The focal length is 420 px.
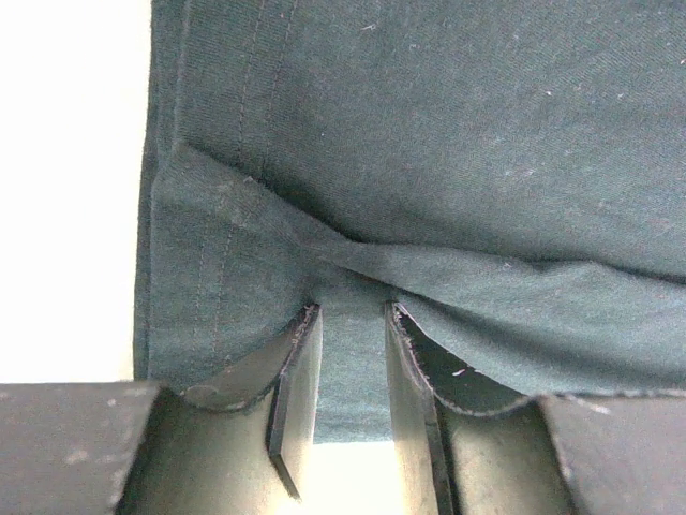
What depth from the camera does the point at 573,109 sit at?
0.12 metres

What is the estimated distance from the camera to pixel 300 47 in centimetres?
10.3

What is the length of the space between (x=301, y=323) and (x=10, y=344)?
3.95 inches

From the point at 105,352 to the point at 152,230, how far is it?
0.06 metres

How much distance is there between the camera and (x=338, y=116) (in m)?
0.12

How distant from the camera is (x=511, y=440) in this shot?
1.45 inches

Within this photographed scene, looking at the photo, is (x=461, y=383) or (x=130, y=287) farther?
(x=130, y=287)

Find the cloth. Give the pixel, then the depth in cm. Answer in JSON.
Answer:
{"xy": [450, 129], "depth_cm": 12.2}

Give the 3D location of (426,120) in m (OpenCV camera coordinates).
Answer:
(0.022, -0.039, 0.119)

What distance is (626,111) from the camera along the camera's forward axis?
0.13 metres

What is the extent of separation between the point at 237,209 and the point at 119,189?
0.03m

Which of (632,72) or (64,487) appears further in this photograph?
(632,72)

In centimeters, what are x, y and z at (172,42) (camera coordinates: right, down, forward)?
(-4.1, -5.0, 9.6)

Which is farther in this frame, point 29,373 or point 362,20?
point 29,373

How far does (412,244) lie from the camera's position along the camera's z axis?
14.5 centimetres

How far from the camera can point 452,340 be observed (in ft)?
0.55

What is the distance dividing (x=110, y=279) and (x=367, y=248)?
0.267 ft

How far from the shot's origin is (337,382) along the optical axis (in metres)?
0.18
